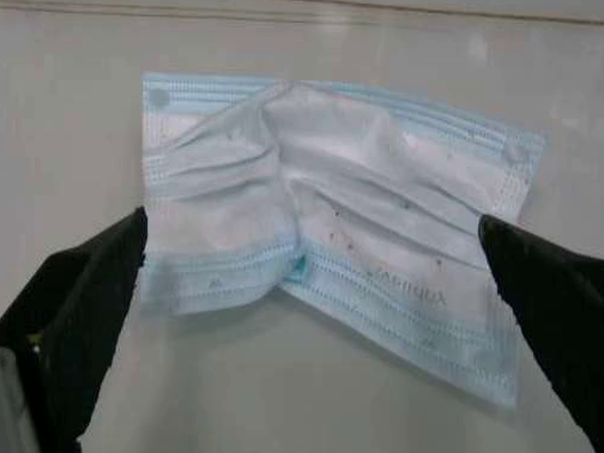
Depth-wise, point (363,11) or point (127,205): which comes first?
Point (127,205)

Which one is closer up, point (227,159) or point (82,120)?
Point (227,159)

Is the crumpled pale-blue face mask @ (336,225) out past 100 millimetres from the camera? True or false?
True

What's the length of the vector from point (227,159) to point (82,120)? No need to be exact. Write numbers in words.
Ninety-two millimetres

In the actual world, point (521,151) is how far from the crumpled pale-blue face mask @ (336,225)? No need to be exact. Write numbers in words.
Eighty-four millimetres

i need the depth for point (263,338)
No need to be exact. Write numbers in words.
One hundred twenty-six millimetres

Is the camera closer to point (521,151) than to point (428,42)? True or false?
True

Distance between point (263,338) and point (363,11) please
No need to be exact. Write numbers in words.
One hundred eighty-nine millimetres

